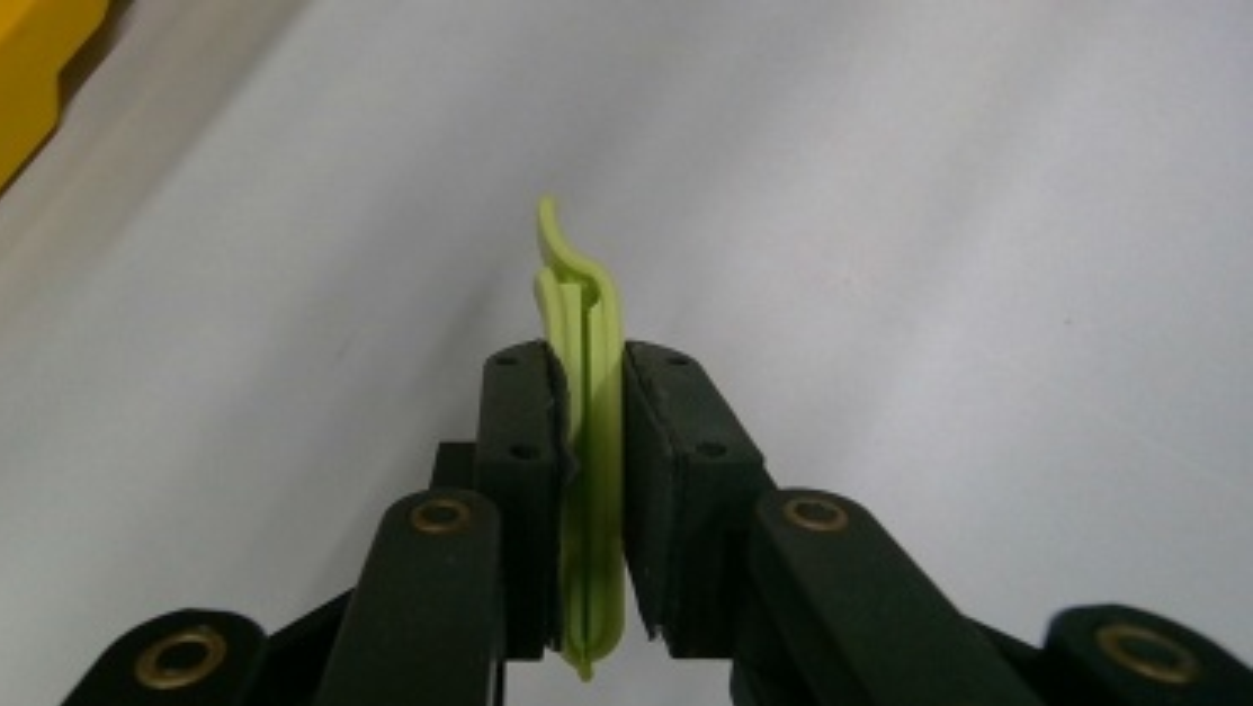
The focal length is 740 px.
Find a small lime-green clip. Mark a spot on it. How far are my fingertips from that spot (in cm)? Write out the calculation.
Where the fingertips would meet: at (602, 418), depth ~ 11.2 cm
Small lime-green clip: at (579, 302), depth ~ 9.4 cm
Ahead = object depth - fingertip depth = 9.4 - 11.2 = -1.8 cm
Right of the fingertips ~ -0.5 cm
Down from the fingertips ~ -1.5 cm
Total distance = sqrt(ahead**2 + right**2 + down**2) = sqrt((-1.8)**2 + (-0.5)**2 + (-1.5)**2) = 2.4 cm
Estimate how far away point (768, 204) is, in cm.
15.3
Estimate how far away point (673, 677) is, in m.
0.136
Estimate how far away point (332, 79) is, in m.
0.167
